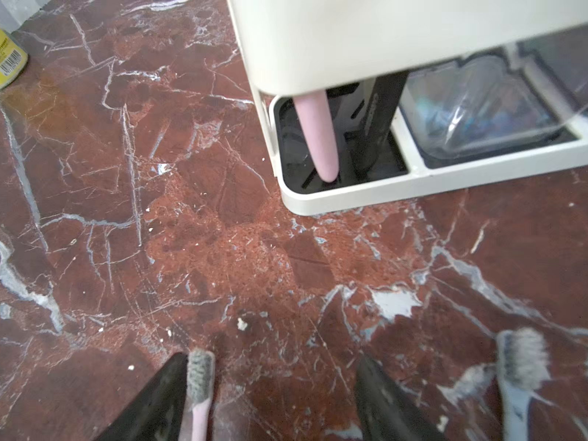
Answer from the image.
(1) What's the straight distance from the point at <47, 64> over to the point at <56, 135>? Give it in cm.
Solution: roughly 12.6 cm
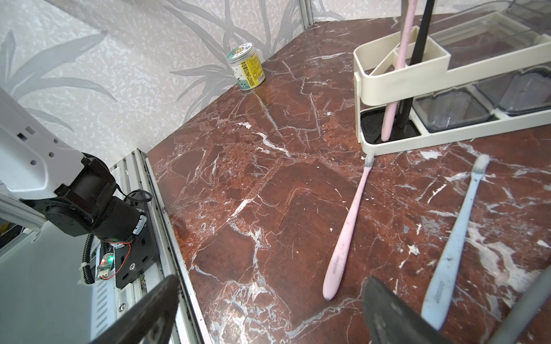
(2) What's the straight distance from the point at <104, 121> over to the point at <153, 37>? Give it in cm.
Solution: roughly 25.0 cm
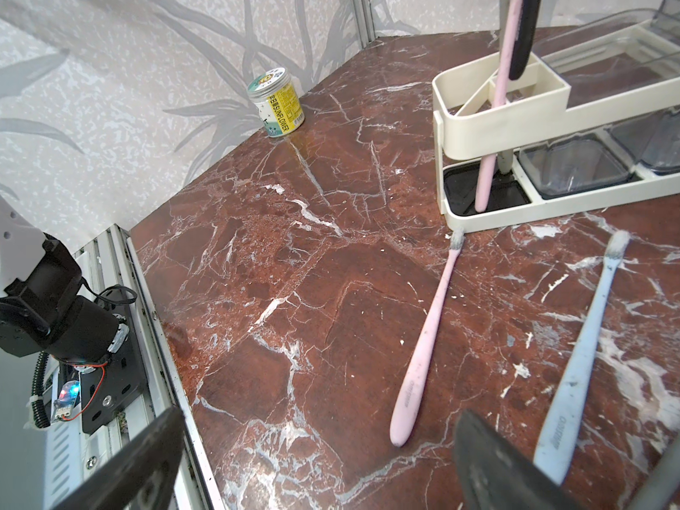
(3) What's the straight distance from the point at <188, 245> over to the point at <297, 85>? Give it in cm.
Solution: roughly 47.4 cm
